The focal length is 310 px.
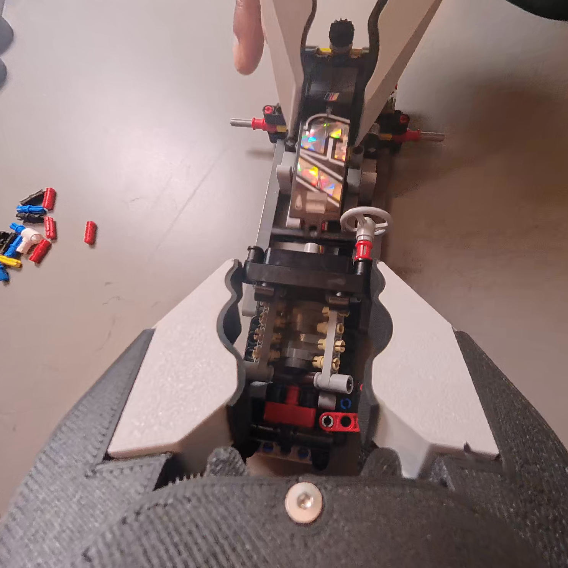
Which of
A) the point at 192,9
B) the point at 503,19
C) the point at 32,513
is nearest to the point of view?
the point at 32,513

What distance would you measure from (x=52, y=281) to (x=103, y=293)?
0.035 meters

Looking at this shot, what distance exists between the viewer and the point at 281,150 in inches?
7.78

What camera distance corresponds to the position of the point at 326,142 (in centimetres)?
14.7

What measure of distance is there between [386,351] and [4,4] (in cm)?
43.9

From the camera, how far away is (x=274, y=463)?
15.4 cm

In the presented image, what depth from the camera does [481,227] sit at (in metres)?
0.180

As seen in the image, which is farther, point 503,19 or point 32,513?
point 503,19

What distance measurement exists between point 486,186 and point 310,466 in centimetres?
19.5

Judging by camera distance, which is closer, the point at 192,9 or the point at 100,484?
the point at 100,484

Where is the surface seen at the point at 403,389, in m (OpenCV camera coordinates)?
(0.029, 0.026, 0.071)

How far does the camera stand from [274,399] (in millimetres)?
139

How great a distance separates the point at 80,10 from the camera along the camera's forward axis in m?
0.287

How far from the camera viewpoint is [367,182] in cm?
16.8

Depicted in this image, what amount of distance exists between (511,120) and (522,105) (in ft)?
0.052

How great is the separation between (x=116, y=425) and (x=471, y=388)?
0.265 ft

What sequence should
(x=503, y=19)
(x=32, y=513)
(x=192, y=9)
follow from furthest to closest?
(x=192, y=9)
(x=503, y=19)
(x=32, y=513)

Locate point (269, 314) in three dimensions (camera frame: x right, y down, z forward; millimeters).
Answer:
(-5, 14, 138)

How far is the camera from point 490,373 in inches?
2.90

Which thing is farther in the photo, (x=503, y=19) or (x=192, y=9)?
(x=192, y=9)

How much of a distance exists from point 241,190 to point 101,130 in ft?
0.394

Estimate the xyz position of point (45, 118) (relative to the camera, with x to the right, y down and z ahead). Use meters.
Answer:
(-0.176, -0.124, 0.251)

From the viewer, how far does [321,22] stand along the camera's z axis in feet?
0.822
